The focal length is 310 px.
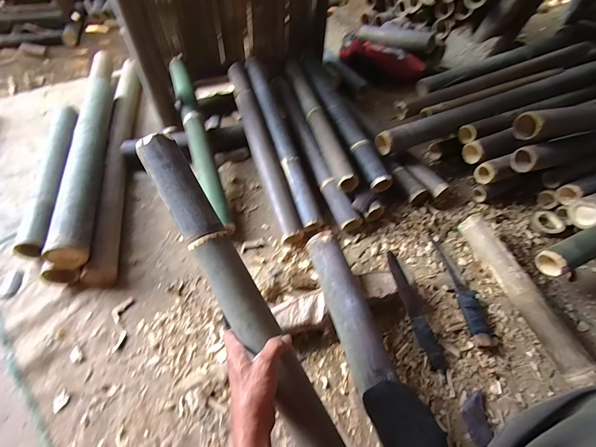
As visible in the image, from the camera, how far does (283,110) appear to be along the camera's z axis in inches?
40.87

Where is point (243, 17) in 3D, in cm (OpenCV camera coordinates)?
(-18.7, -70.3, 105.3)

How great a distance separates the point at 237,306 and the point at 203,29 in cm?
98.9

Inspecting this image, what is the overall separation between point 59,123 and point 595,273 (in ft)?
5.325

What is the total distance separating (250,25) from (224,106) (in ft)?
0.946

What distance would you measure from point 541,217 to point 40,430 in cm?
123.9

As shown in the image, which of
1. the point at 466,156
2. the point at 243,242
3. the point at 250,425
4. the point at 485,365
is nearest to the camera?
the point at 250,425

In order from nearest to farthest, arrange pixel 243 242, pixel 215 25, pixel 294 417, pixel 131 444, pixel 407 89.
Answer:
pixel 294 417, pixel 131 444, pixel 243 242, pixel 215 25, pixel 407 89

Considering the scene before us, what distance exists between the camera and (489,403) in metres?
0.604

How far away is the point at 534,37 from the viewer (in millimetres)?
1551

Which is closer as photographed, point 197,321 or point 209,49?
point 197,321

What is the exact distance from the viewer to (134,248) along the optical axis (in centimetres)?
79.1

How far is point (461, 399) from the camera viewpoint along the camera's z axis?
607 millimetres

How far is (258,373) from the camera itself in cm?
38.7

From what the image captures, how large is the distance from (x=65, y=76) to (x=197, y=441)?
6.433 feet

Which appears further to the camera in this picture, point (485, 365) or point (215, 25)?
point (215, 25)

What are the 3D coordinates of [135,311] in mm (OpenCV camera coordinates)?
(-366, 198, 694)

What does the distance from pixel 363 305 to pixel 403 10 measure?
4.677ft

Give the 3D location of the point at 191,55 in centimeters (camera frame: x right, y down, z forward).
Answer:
(-37.5, -58.9, 108.0)

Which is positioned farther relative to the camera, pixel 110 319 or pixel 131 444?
pixel 110 319

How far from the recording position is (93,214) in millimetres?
740

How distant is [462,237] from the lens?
32.25 inches

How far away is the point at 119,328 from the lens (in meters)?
0.670
